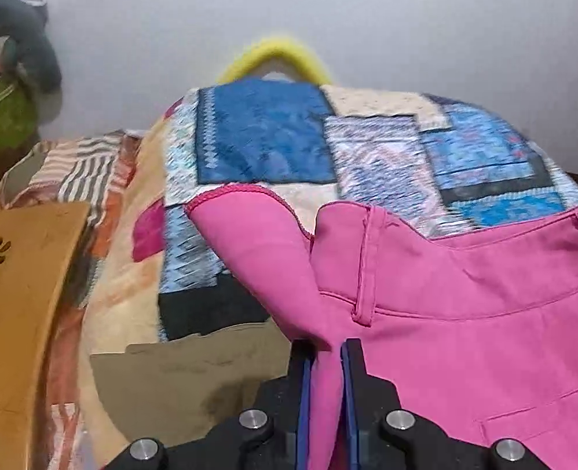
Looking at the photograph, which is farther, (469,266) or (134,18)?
(134,18)

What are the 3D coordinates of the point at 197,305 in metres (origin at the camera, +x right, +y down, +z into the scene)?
(-0.097, 0.072, 0.361)

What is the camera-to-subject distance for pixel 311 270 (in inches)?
5.03

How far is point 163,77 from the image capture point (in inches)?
47.81

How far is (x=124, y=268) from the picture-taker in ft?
1.347

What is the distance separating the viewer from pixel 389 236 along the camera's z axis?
145 millimetres

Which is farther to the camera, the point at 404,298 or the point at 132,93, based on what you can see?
the point at 132,93

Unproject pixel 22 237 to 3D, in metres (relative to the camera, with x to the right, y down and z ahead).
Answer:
(-0.431, -0.005, 0.453)

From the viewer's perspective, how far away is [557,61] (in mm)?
1231

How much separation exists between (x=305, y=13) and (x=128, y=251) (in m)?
1.104

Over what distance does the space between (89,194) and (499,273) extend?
684 mm

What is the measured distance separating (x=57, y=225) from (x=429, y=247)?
0.547 m

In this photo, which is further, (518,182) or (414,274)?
(518,182)

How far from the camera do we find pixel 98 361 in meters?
0.265

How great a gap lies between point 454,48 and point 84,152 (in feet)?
4.546

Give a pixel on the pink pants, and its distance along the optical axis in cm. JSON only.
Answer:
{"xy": [476, 345], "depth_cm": 14.0}

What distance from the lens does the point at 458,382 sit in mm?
128

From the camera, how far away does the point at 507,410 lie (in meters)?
0.122
